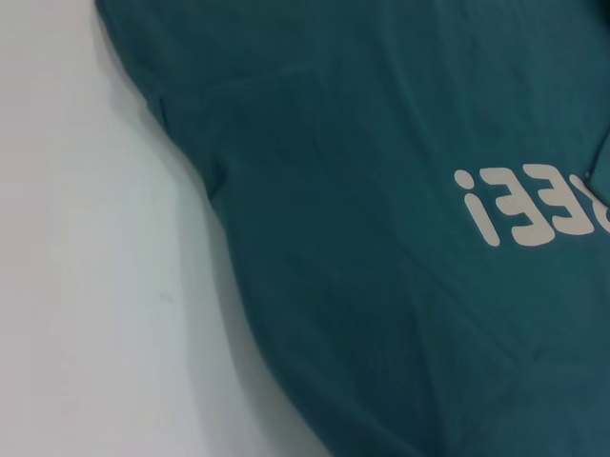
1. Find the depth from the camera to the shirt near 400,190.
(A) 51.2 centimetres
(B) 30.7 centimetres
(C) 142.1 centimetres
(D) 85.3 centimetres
B
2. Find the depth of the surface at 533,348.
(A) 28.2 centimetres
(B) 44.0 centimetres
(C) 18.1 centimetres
A
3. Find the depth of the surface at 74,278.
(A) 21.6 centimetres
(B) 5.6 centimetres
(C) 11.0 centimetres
A
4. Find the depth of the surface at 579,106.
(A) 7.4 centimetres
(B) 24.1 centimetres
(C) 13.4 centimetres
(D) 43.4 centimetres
D
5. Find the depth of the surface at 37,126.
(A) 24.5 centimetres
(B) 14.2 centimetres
A
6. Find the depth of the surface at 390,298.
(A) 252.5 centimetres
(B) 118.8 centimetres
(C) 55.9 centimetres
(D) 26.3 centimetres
D
